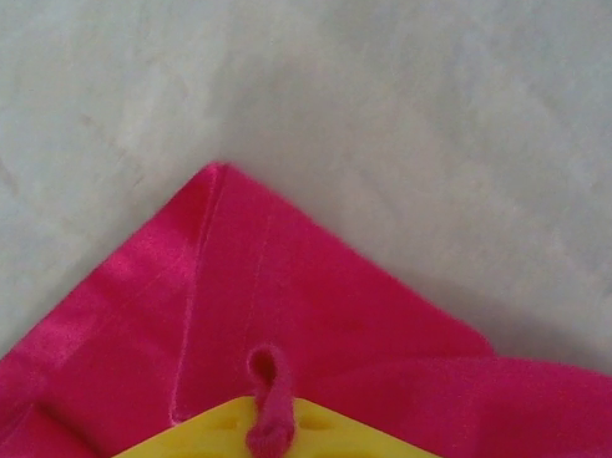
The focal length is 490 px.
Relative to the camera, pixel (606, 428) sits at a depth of 16.2 centimeters.
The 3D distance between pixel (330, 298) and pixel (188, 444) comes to 8.3 centimeters.
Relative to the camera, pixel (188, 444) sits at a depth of 7.0 centimeters.
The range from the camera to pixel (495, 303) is 16.0 centimeters.
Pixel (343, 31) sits 13.6 centimeters from the camera.
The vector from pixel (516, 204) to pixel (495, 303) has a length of 3.2 centimeters.
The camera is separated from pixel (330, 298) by 14.8 centimeters.
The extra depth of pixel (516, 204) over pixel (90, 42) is 2.3 centimeters.
